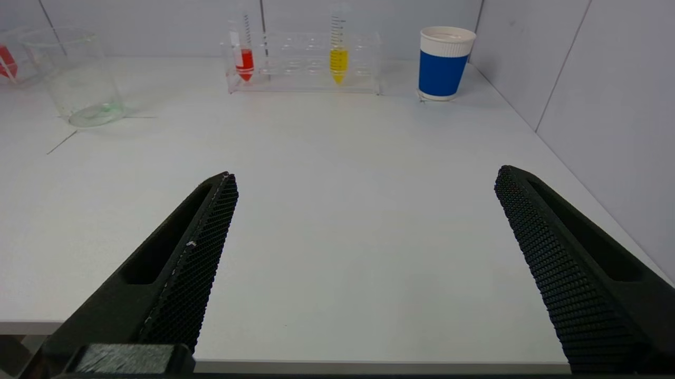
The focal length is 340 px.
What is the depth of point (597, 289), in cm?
7.4
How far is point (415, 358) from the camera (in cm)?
21.5
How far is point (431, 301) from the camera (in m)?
0.25
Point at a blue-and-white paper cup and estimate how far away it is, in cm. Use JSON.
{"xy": [446, 43], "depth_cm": 46.1}
